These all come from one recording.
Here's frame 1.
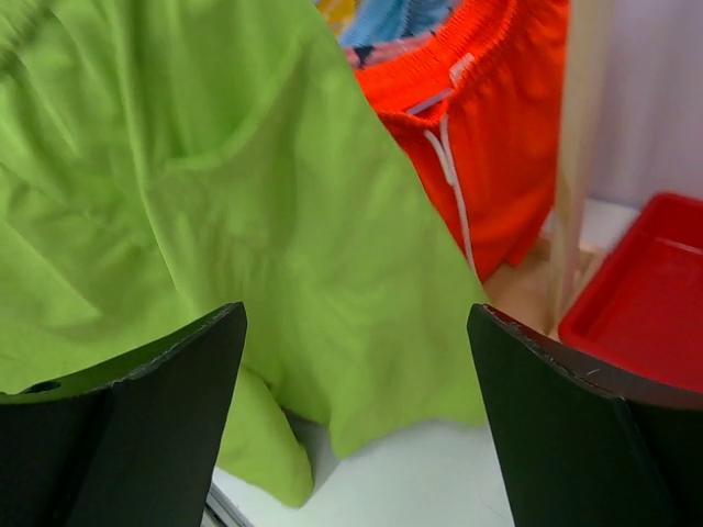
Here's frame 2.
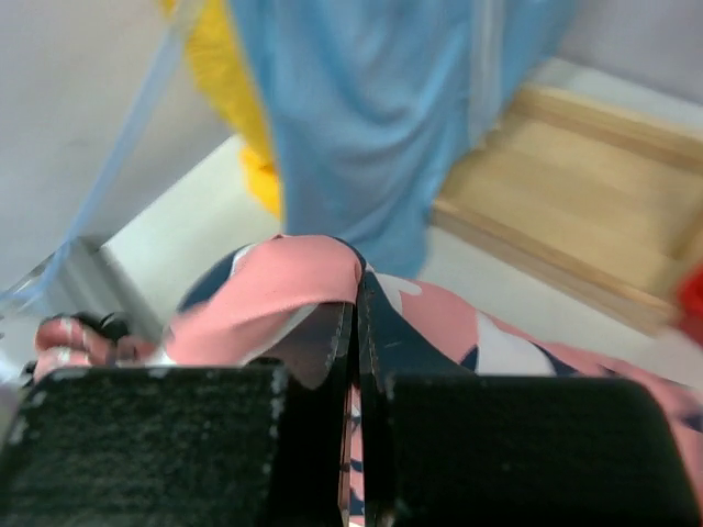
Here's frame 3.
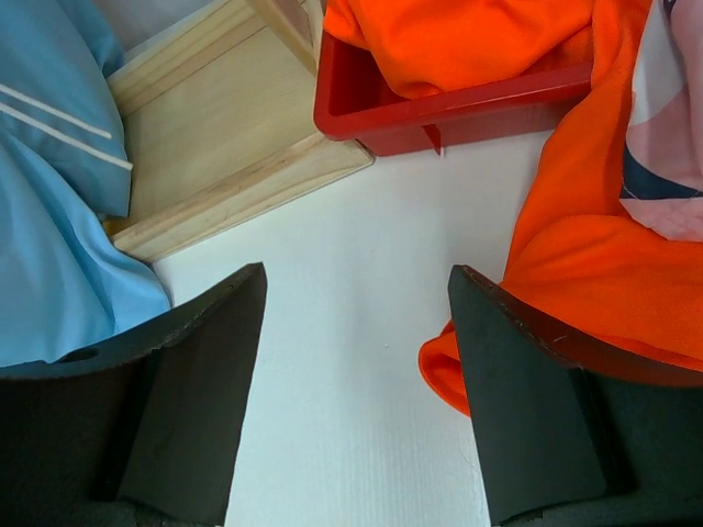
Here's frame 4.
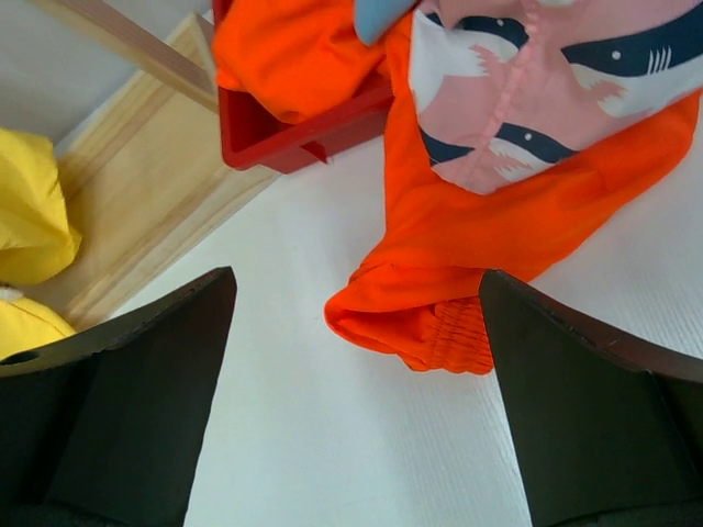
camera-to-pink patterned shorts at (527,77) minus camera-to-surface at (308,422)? -14.3 centimeters
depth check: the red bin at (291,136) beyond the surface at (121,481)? yes
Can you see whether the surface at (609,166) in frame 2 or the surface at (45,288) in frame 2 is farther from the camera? the surface at (45,288) in frame 2
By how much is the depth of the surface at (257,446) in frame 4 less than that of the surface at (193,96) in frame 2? 29.1 centimeters
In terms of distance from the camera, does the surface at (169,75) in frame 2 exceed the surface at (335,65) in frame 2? yes
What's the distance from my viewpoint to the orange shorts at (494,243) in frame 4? 27.6 centimeters
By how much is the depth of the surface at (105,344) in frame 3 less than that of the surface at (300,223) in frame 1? 20.2 centimeters
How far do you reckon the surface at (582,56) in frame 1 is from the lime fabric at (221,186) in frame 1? 28.1 centimeters
